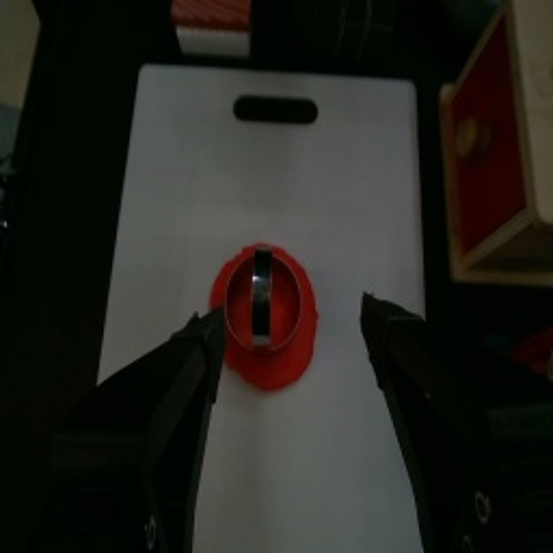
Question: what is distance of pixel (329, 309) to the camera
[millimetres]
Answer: 280 millimetres

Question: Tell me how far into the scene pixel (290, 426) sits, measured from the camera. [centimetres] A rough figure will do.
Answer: 26 centimetres

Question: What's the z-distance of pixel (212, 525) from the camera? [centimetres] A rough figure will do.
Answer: 24 centimetres

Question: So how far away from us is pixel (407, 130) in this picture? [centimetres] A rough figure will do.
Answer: 32 centimetres

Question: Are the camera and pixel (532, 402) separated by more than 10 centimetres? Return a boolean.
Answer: false

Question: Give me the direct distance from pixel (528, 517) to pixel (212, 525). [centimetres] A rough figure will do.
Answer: 23 centimetres

